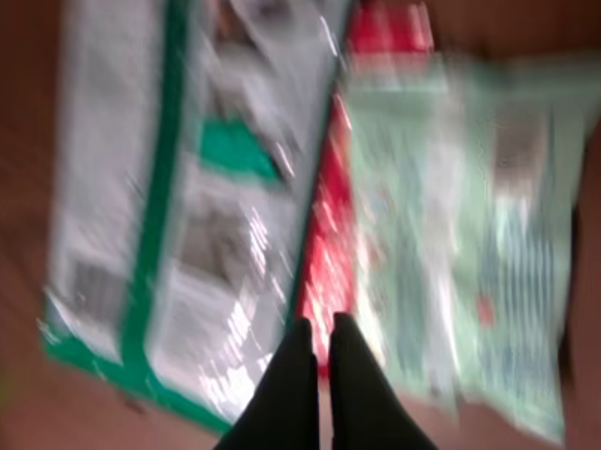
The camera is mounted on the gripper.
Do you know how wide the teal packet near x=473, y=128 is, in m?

Just about 0.081 m.

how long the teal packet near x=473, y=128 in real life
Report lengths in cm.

Around 13.9 cm long.

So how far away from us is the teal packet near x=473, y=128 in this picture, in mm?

It's about 184 mm away.

